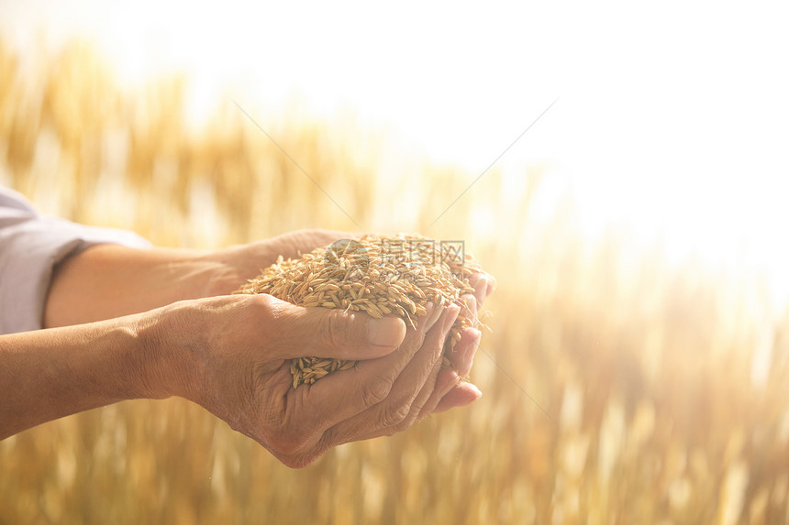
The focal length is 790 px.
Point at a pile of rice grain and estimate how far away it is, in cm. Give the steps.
Location: (372, 285)
Endpoints: (236, 292), (482, 270)
Size in pixels = √((482 − 236)² + (292 − 270)²) = 247 px
Actual size ≈ 13.5 cm
Depth = focal length × actual size / size in pixels = 790 × 13.5 / 247 = 43.2 cm
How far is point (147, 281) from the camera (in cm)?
54.6
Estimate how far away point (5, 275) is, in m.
0.523
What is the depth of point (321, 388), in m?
0.406
